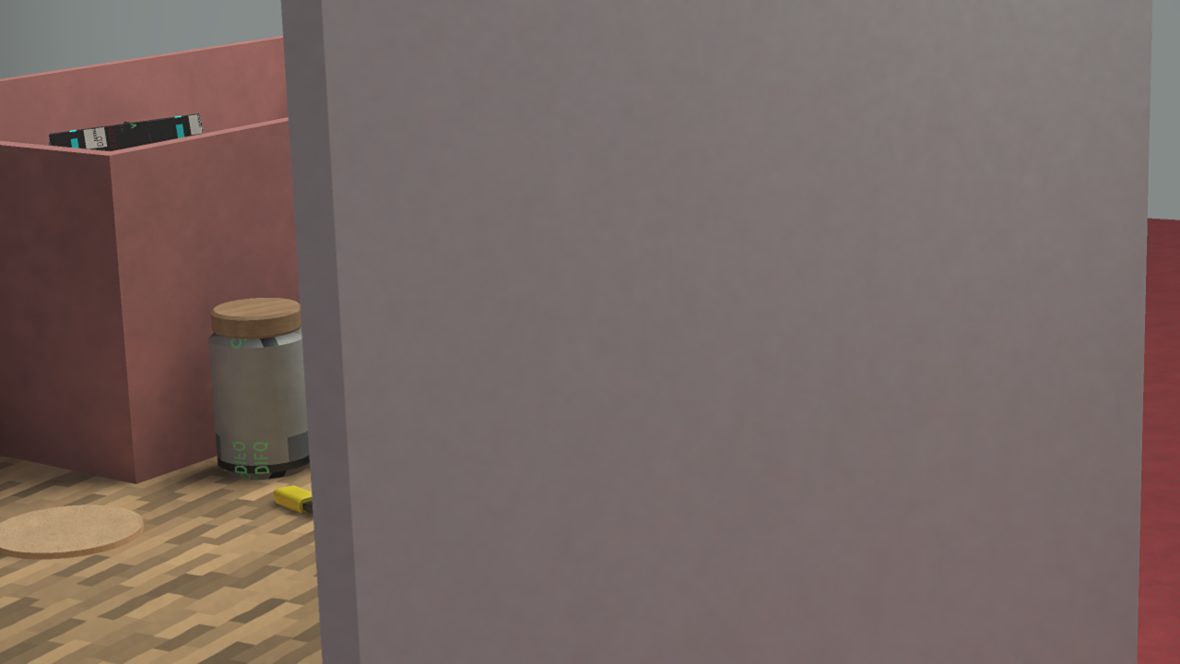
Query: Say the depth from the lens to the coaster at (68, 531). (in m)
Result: 1.44 m.
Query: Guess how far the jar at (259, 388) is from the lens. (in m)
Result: 1.52 m.
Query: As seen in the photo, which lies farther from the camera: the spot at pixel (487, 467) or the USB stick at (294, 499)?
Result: The USB stick at (294, 499).
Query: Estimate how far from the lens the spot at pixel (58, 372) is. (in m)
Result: 1.57 m.
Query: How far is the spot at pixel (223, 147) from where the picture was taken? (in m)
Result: 1.57 m.
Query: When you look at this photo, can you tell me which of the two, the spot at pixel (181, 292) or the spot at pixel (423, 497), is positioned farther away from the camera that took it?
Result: The spot at pixel (181, 292).
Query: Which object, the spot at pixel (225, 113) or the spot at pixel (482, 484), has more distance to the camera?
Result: The spot at pixel (225, 113).
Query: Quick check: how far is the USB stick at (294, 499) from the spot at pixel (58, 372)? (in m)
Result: 0.21 m.
